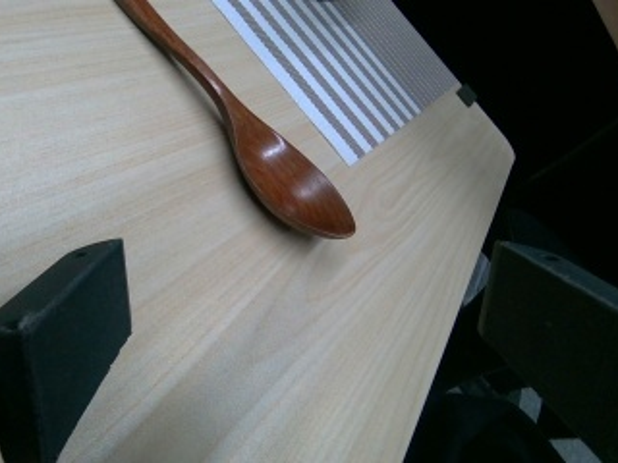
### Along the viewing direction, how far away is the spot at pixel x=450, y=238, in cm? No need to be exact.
28 centimetres

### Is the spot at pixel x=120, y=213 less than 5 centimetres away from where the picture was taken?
No

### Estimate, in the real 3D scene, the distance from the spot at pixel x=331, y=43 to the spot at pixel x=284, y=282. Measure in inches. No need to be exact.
8 inches

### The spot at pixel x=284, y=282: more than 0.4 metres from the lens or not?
No

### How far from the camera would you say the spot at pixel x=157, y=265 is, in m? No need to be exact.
0.13 metres

